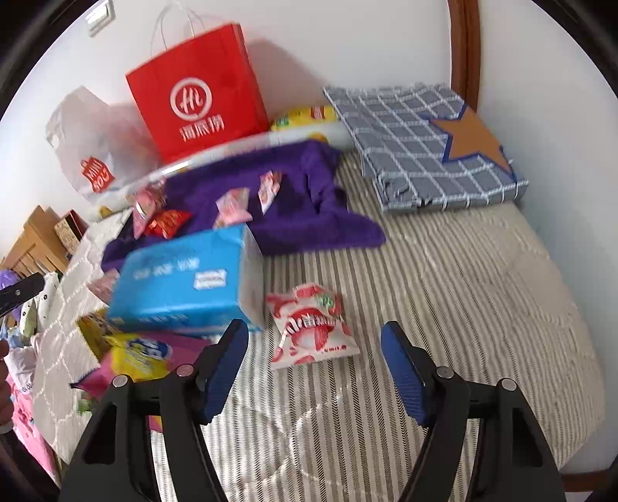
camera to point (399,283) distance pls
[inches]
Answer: I'd say 8.3 in.
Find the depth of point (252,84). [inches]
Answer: I'd say 12.6 in.
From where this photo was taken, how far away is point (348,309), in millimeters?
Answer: 202 mm or so.
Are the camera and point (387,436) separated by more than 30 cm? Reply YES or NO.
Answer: NO.
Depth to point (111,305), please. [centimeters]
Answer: It's about 16.7 cm away.
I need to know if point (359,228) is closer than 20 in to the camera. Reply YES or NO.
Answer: YES.
